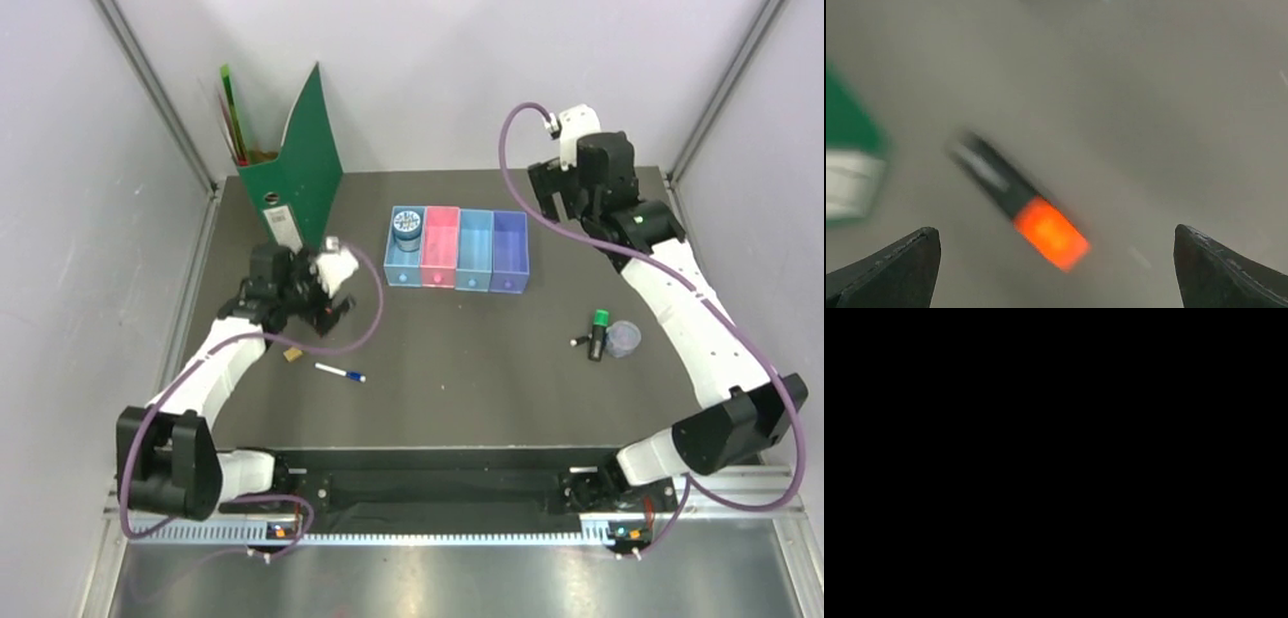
Robot self-check: advance 15 cm in gripper direction; still short of the highlighter seen at (1021,203)? Reply YES or NO.
NO.
For alignment with the highlighter seen at (1021,203), what lateral step should the arm take? (in cm) Digits only. Positive means right.
-2.2
